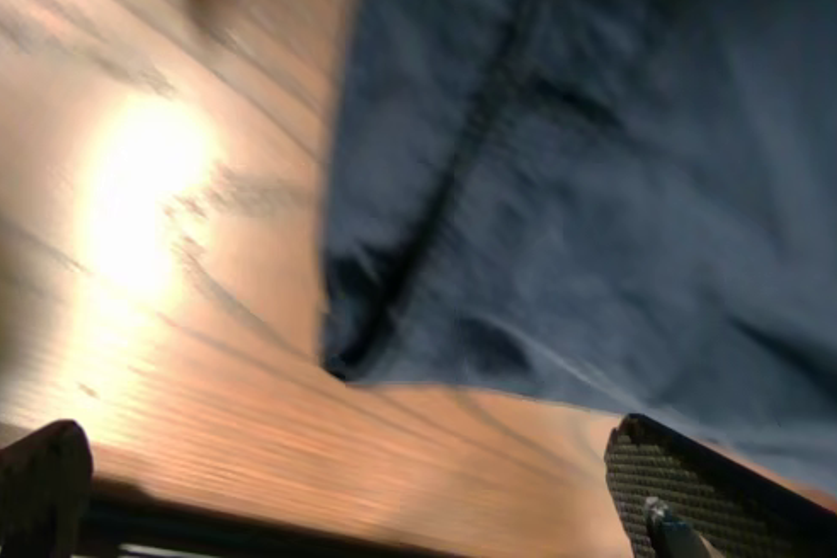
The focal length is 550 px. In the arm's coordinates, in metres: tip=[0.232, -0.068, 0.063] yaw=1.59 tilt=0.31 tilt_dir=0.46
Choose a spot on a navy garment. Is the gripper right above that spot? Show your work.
Navy garment: pixel (608, 233)
Spot straight below the gripper: (310, 187)
Offset right in the image ≈ 0.095 m
Offset up in the image ≈ -0.026 m
Image right, in the arm's axes = (cos(yaw), sin(yaw)) = (cos(1.59), sin(1.59)) = (-0.019, 1.000)
Image up, in the arm's axes = (-sin(yaw), cos(yaw)) = (-1.000, -0.019)
Move = offset right · image right + offset up · image up = 0.095 · (-0.019, 1.000) + (-0.026) · (-1.000, -0.019) = (0.024, 0.095) m
New position = tip + move = (0.232, -0.068) + (0.024, 0.095) = (0.256, 0.027) m
Length of the move = √(0.024² + 0.095²) = 0.098 m
Lined up (within 0.02 m)? 0.098 ≥ 0.02, so no
